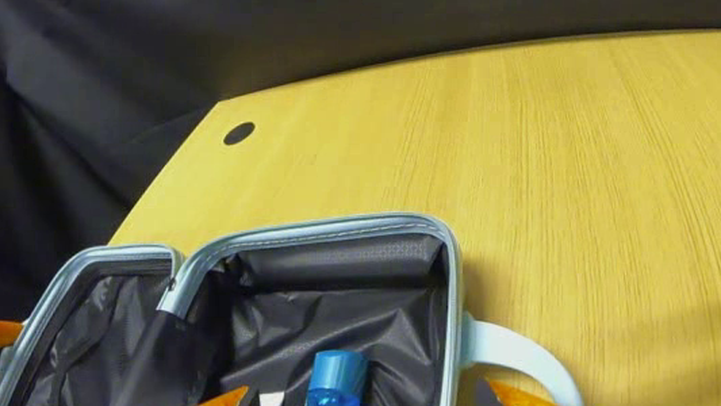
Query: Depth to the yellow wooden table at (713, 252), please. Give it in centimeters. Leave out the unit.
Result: 25.9
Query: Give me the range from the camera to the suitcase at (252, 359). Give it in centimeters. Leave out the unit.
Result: 32.4
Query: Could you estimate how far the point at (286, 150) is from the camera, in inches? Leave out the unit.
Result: 21.9
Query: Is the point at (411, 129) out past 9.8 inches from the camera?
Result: Yes.
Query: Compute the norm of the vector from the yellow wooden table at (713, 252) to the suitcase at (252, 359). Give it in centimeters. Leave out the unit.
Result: 38.8
